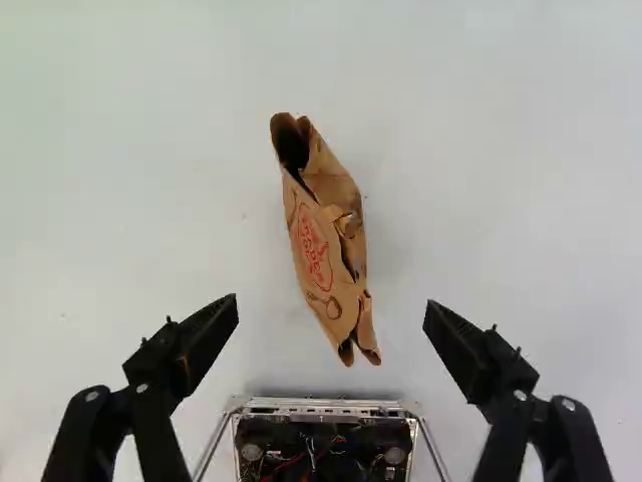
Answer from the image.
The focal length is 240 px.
Q1. Please tell me the depth of the surface at (175, 299) as seen from the camera.
A1. Depth: 71.6 centimetres.

Q2. Tell me: the surface at (414, 336) or the surface at (315, 161), which is nearer the camera?
A2. The surface at (315, 161) is closest.

Q3. How far from the surface at (570, 211) is the surface at (414, 336)?
A3. Just about 55.7 centimetres.

Q4. How long would a straight line from the surface at (491, 150) to the surface at (175, 299) be?
A4. Around 98.2 centimetres, point to point.

Q5. What's the distance to the surface at (508, 115) from the camera position?
A5. Maybe 61.3 centimetres.

Q6. At what distance from the camera does the surface at (491, 150) appear?
A6. Looks like 62.8 centimetres.

Q7. What depth does the camera see the surface at (482, 301) at?
A7. That's 69.7 centimetres.

